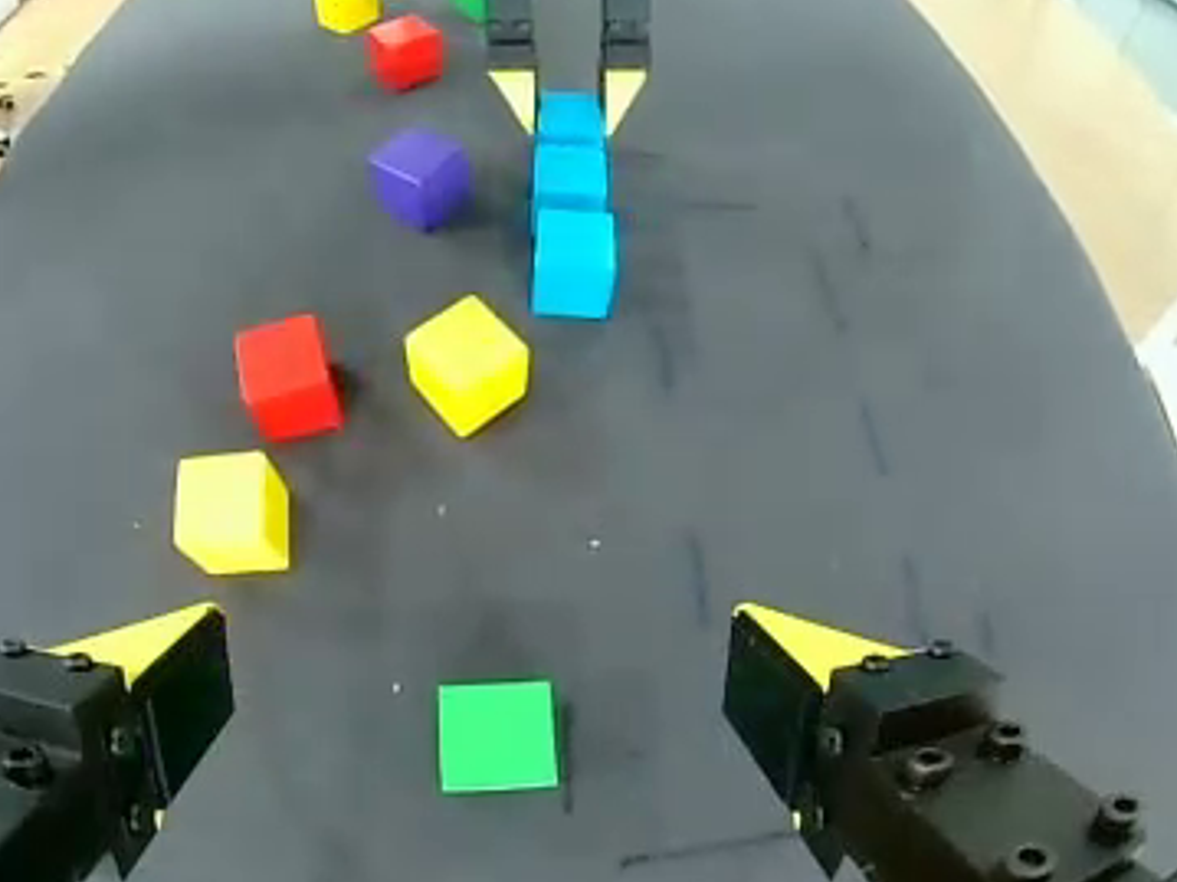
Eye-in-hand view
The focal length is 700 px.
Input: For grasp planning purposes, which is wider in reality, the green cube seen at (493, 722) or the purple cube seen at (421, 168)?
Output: the purple cube
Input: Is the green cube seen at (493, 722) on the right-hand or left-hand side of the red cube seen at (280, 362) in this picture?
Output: right
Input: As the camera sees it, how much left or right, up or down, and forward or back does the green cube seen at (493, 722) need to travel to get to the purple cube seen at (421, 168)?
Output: left 1.2 in, up 7.0 in, forward 4.5 in
